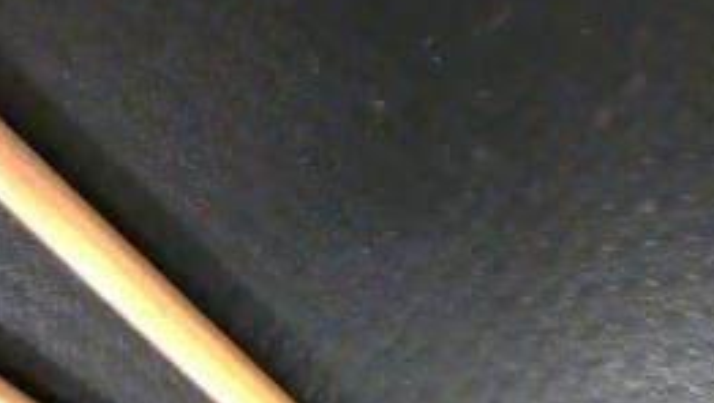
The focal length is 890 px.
Prompt: Depth estimate for the surface at (249, 53), please. No need to be exact.
Response: approximately 132mm

Prompt: What is the depth value of the surface at (557, 72)? No need to be exact.
Response: approximately 132mm

Prompt: How much distance separates the camera from the surface at (189, 142)? No need to be exact.
Response: approximately 134mm

Prompt: Please determine how far apart the surface at (249, 53) and the surface at (401, 227) are. No need to be exact.
Response: approximately 33mm

Prompt: what is distance of the surface at (401, 227) to the camera
No need to be exact.
Response: approximately 136mm

